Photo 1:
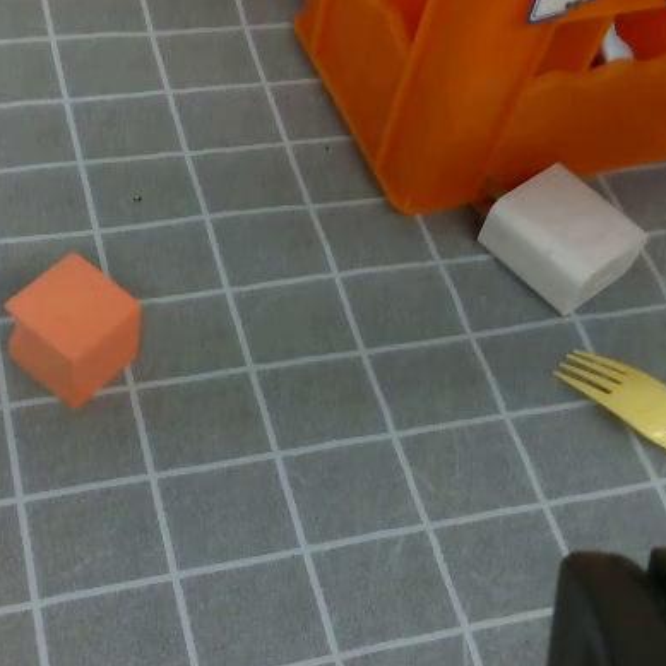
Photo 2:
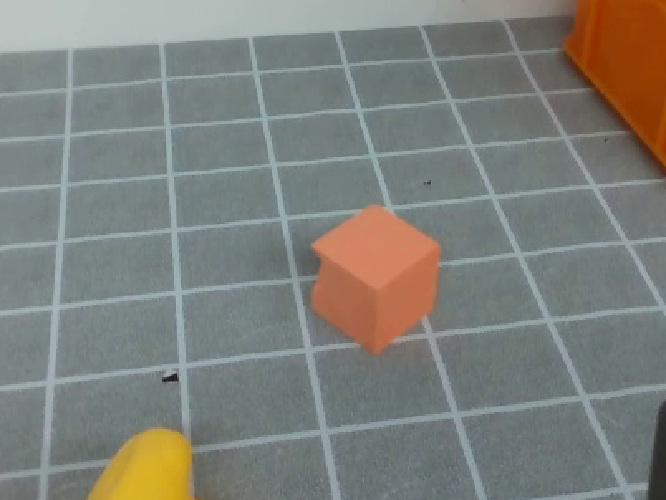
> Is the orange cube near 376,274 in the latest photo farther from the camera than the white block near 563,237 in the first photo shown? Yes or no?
No
